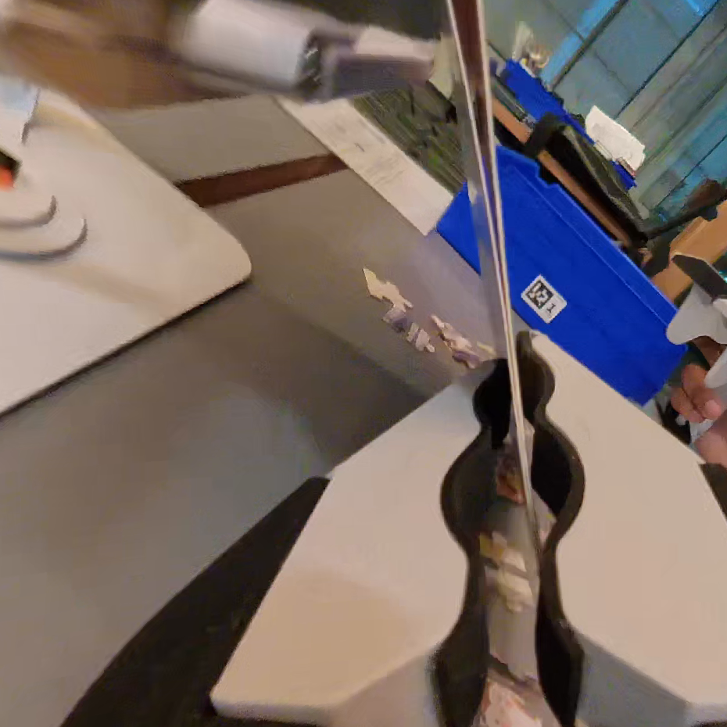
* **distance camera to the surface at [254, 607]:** 77 millimetres
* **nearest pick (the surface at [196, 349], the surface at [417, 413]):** The surface at [417, 413]
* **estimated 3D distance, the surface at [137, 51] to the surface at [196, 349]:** 210 millimetres
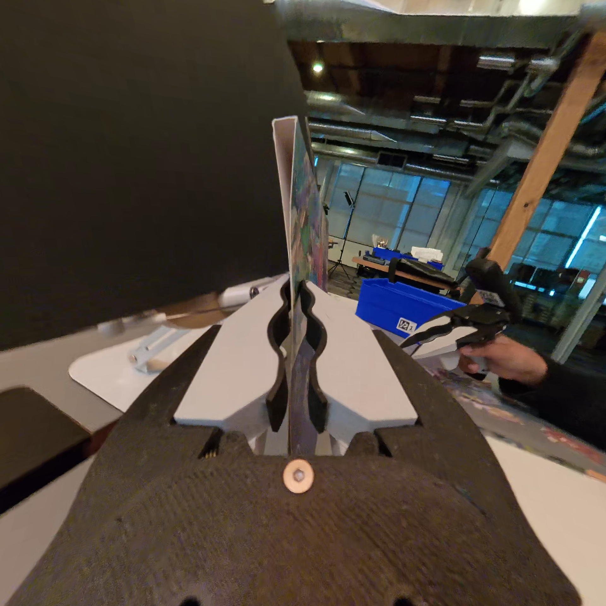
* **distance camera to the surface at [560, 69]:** 2538 millimetres
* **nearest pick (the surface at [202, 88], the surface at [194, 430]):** The surface at [194, 430]
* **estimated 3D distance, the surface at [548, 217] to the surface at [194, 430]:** 7095 millimetres
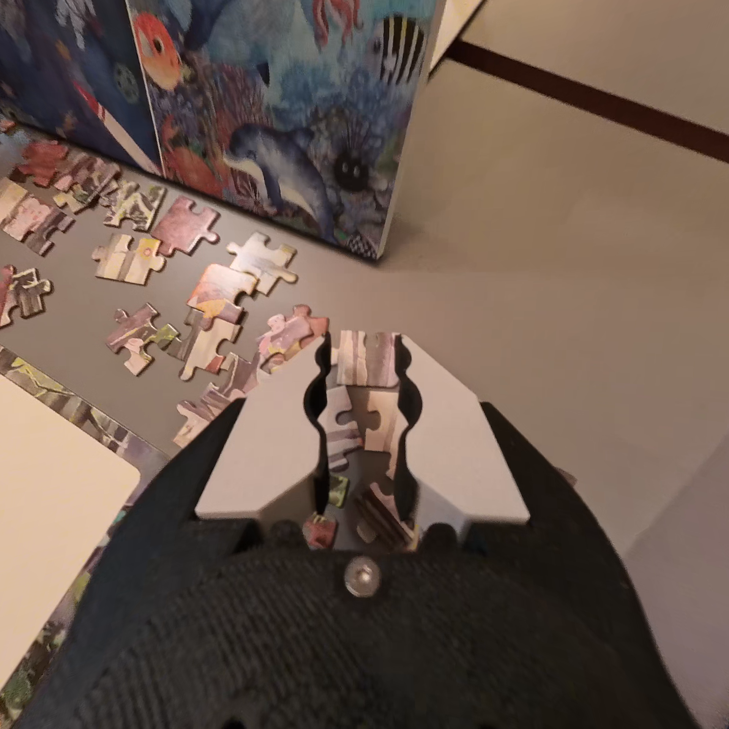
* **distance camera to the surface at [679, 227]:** 177 millimetres
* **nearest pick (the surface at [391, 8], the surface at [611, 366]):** The surface at [391, 8]
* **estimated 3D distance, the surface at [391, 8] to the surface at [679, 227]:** 192 millimetres
